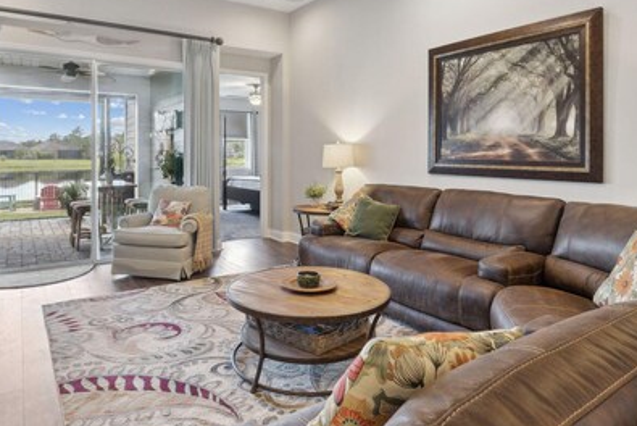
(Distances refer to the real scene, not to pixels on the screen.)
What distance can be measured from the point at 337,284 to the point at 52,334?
207 cm

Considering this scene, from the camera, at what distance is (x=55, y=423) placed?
2243mm

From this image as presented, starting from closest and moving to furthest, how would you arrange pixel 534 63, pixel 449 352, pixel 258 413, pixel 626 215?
pixel 449 352, pixel 258 413, pixel 626 215, pixel 534 63

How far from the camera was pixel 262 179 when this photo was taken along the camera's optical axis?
6808 mm

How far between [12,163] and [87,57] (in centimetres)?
146

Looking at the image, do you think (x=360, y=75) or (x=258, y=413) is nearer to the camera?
(x=258, y=413)

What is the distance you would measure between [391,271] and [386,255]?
190 millimetres

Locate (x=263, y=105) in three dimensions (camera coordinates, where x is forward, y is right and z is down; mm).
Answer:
(6718, -841, -1648)

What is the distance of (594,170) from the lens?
10.8 ft

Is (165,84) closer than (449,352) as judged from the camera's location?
No

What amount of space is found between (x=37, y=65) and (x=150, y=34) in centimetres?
132

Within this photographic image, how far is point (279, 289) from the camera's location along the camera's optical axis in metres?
2.73

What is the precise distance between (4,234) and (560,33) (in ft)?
19.6

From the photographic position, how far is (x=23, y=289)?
4.18 m

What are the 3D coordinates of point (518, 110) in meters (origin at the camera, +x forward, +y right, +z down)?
(3.71, 1.62, -0.85)

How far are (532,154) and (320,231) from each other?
6.34 ft

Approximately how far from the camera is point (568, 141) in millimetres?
3428

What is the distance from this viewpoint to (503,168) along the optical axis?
386cm

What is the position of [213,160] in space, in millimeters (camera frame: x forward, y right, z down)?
(5804, -1373, -701)

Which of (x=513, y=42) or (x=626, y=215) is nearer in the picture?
(x=626, y=215)

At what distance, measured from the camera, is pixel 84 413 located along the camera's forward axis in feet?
7.64

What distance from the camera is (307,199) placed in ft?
20.7

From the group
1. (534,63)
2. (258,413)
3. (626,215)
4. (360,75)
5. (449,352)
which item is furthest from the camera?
(360,75)
